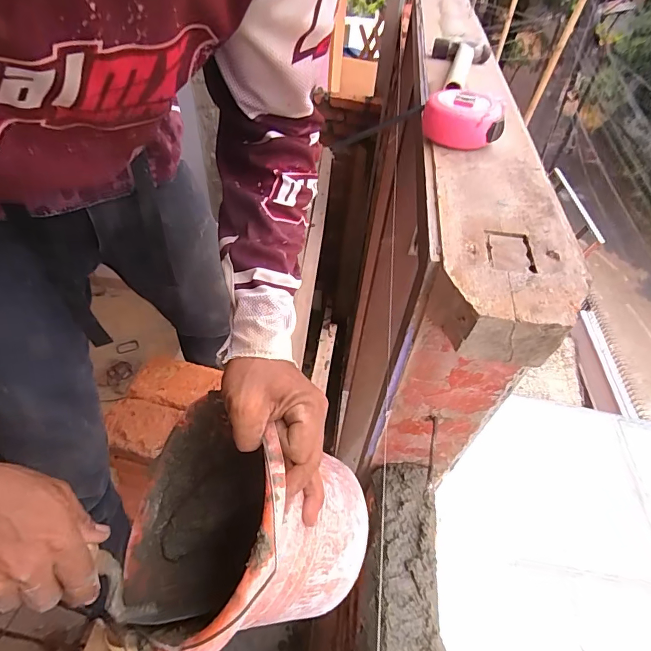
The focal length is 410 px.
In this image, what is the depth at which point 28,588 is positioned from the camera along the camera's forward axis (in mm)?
293

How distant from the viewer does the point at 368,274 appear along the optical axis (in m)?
1.884

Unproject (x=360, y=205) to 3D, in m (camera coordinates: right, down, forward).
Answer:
(0.207, -0.718, 2.481)

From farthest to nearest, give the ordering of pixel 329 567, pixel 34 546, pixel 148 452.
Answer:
pixel 148 452, pixel 329 567, pixel 34 546

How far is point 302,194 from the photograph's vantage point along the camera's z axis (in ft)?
1.274

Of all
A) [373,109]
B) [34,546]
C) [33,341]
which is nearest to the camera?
[34,546]

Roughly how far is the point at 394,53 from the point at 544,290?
216.3 cm

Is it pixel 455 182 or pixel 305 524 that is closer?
pixel 305 524

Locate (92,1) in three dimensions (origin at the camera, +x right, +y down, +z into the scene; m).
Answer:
(-0.117, -0.163, 0.208)

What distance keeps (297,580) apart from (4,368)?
1.284ft

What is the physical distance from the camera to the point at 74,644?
1915mm

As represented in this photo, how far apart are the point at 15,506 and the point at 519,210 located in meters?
0.476

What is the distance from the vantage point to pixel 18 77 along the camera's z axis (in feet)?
0.755

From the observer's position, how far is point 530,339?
30.6cm

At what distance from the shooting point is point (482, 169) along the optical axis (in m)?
0.439

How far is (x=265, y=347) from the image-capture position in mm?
327

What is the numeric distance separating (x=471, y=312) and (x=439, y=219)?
0.377 ft

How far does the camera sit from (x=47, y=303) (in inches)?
18.82

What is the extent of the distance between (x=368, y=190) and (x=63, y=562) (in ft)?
7.907

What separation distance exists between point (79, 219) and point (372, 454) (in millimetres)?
493

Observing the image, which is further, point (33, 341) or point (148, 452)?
point (148, 452)

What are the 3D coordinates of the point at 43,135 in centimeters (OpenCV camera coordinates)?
(-20.6, -13.9, 30.3)

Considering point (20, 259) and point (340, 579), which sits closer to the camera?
point (340, 579)
